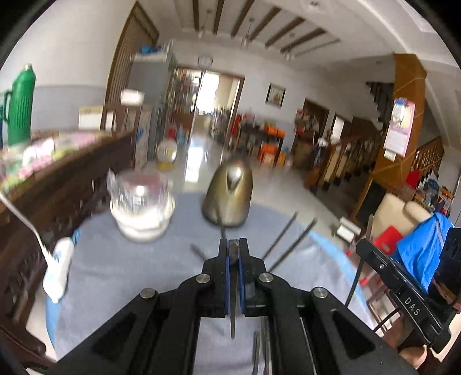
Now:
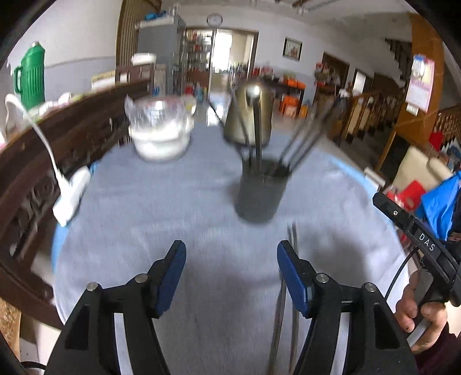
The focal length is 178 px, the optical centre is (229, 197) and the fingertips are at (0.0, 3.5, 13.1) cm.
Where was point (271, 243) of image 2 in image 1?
[247, 332]
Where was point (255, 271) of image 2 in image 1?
[231, 358]
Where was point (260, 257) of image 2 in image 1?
[237, 345]
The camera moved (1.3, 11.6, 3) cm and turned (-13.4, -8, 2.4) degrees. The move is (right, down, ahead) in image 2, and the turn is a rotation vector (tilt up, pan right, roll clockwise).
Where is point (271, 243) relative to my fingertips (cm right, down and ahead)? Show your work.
Match in image 1: (247, 332)
Lens distortion: too large to triangulate
Estimated depth ~ 29.9 cm
Right of the camera ~ 7.3 cm
Down from the camera ~ 8.1 cm
From the fingertips = (right, down, depth) - fingertips = (7.3, 8.1, 29.9) - (0.0, 3.5, 13.1) = (7.3, 4.6, 16.8) cm
Between the fingers? no
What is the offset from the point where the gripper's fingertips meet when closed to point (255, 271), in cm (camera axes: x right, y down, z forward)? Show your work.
Match in image 1: (231, 358)
Lens distortion: too large to triangulate
Estimated depth ~ 25.6 cm
Right of the camera ~ 4.0 cm
Down from the camera ~ 11.4 cm
From the fingertips = (right, down, depth) - fingertips = (4.0, 11.4, 25.6) - (0.0, 3.5, 13.1) = (4.0, 7.9, 12.5) cm
Between the fingers? no
